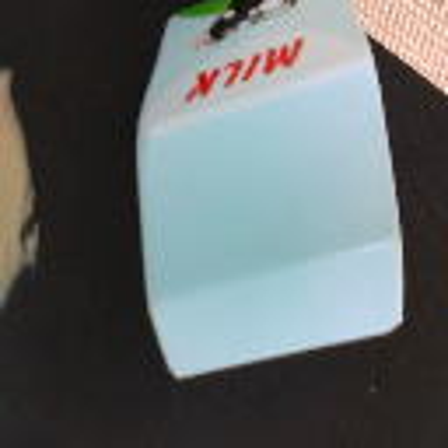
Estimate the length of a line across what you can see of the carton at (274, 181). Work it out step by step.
True size ≈ 4.7 cm
Edges: (140, 201), (390, 165)
Size in pixels = sqrt((390 - 140)^2 + (201 - 165)^2) = 253 px
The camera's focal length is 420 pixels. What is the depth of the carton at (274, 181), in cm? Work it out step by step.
Distance from the camera = focal length * true size / size in pixels = 420 * 4.7 / 253 = 7.8 cm
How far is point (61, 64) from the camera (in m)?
0.130
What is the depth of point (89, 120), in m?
0.137
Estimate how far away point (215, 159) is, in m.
0.081
